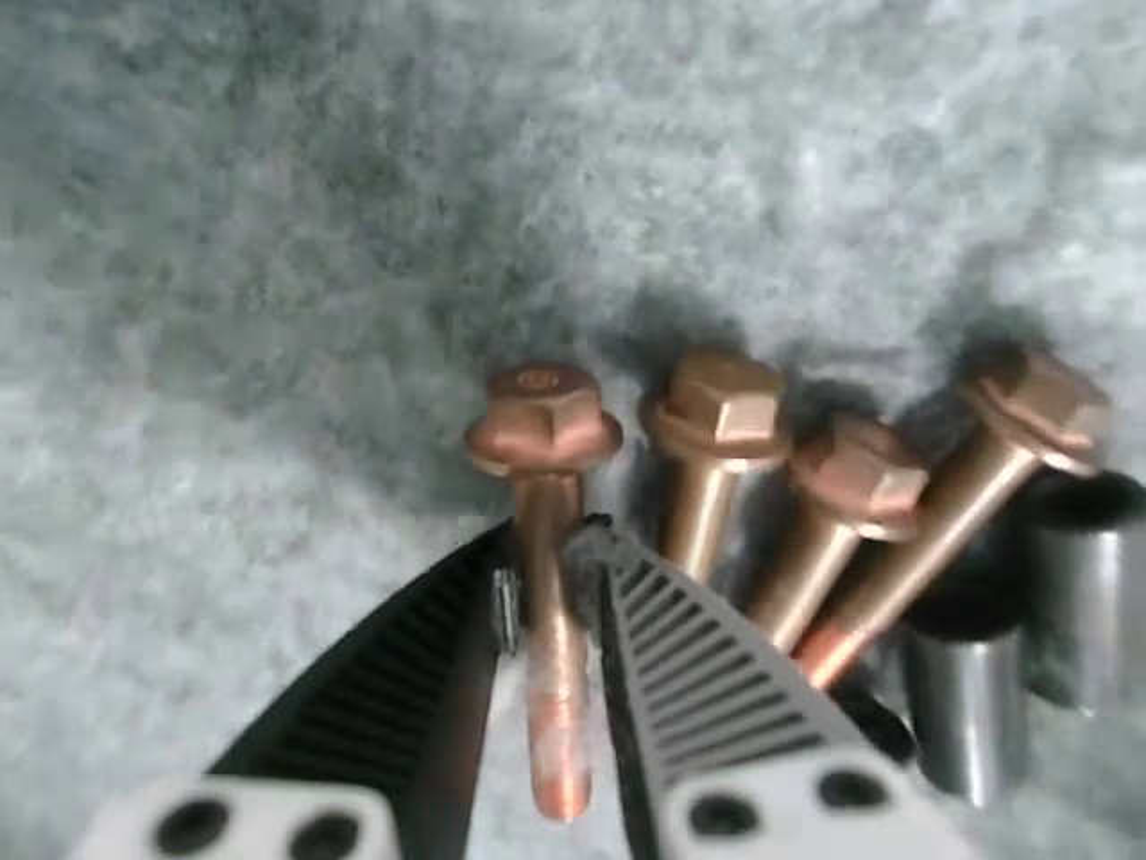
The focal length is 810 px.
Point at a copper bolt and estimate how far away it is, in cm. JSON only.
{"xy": [856, 479], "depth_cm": 10.6}
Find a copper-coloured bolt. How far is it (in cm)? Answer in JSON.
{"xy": [718, 425], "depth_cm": 10.3}
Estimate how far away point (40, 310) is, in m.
0.111
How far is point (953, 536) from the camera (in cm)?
11.4
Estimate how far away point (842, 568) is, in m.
0.116
